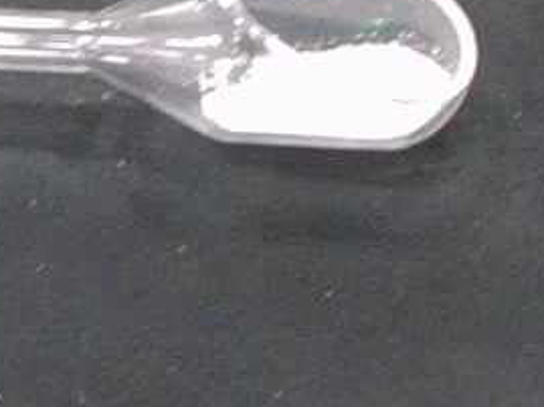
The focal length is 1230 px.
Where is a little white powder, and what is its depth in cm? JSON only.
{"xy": [324, 100], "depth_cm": 22.9}
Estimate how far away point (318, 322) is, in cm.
21.4
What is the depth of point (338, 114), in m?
0.228
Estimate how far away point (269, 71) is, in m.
0.228
